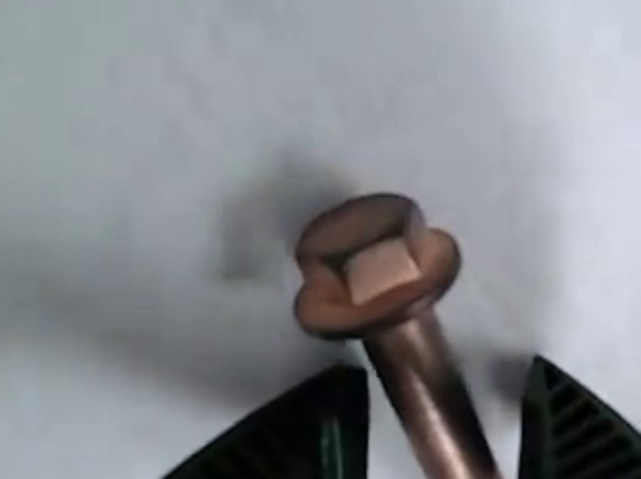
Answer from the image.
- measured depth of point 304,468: 11.1 centimeters
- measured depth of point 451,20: 11.5 centimeters
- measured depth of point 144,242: 12.5 centimeters
